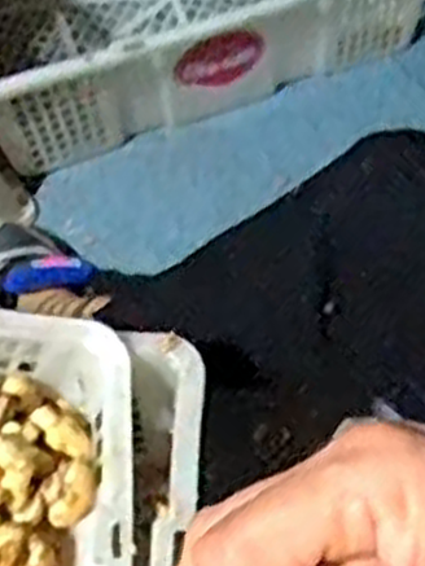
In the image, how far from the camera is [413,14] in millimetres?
994

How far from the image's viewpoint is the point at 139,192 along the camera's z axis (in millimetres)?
960

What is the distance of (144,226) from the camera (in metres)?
0.944

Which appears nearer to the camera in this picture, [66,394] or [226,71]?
[66,394]

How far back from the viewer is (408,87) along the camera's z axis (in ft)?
3.309

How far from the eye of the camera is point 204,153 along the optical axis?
37.96 inches

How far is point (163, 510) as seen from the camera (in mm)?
519

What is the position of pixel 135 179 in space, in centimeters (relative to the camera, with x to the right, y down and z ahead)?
(-7.3, -9.9, 96.5)

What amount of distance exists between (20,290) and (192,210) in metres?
0.205

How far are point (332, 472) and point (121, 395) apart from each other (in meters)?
0.304

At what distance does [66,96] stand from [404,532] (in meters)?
0.715

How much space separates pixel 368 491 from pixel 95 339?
13.01 inches

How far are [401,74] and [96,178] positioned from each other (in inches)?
12.72

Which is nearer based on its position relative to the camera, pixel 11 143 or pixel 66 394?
pixel 66 394

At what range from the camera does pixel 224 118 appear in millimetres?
981

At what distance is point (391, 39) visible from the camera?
0.992 meters

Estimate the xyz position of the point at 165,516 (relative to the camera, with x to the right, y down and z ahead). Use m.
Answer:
(-0.023, 0.116, 0.516)

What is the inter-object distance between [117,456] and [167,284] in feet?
0.638

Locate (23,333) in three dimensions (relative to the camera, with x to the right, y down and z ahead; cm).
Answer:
(-9.8, 2.6, 53.9)

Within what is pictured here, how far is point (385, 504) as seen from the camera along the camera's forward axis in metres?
0.230
